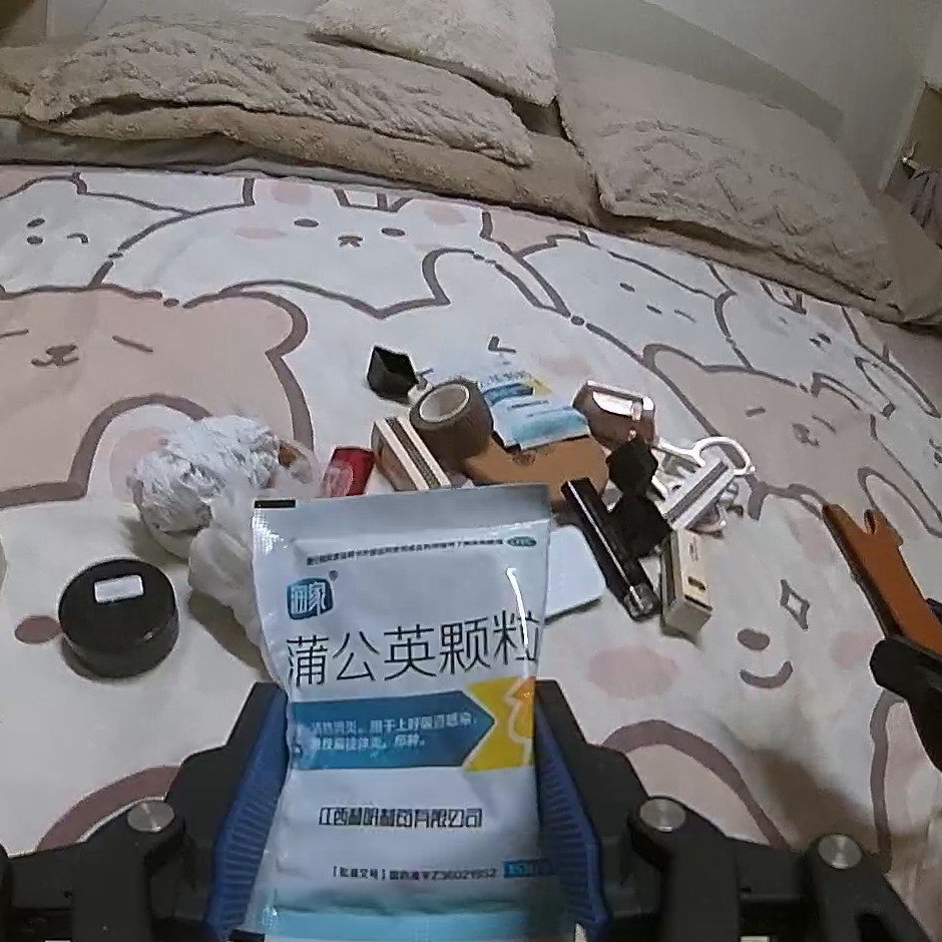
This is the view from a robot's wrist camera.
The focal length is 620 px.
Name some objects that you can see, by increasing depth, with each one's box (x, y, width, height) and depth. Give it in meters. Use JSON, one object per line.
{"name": "black round container", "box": [58, 558, 120, 119], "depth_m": 0.220}
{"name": "small beige box", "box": [660, 529, 53, 108], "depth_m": 0.271}
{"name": "black tube", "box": [561, 478, 97, 142], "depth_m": 0.290}
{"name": "red small box", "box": [321, 446, 54, 52], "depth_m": 0.316}
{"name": "brown tape roll", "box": [410, 380, 84, 88], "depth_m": 0.323}
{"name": "beige pillow", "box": [557, 50, 338, 252], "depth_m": 0.724}

